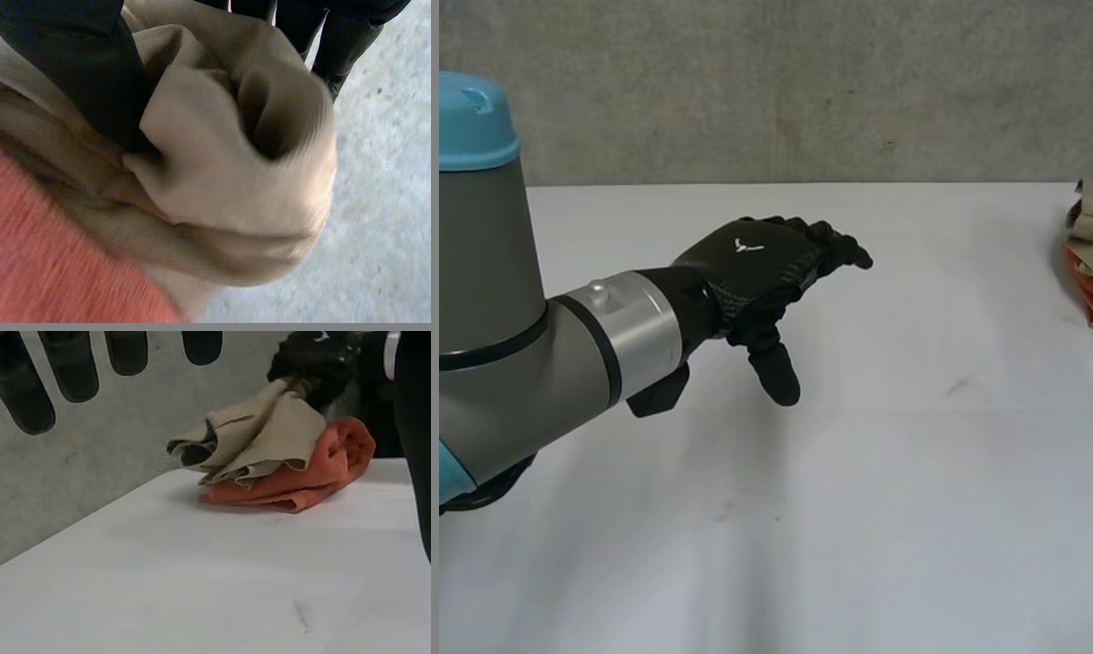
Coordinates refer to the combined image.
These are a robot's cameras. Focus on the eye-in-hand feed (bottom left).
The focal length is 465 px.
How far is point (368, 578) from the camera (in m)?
0.432
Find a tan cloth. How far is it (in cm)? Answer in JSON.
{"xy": [267, 433], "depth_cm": 59.3}
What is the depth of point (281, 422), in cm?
59.0
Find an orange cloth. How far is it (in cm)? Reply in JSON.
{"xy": [308, 475], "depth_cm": 58.5}
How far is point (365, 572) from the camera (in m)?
0.442
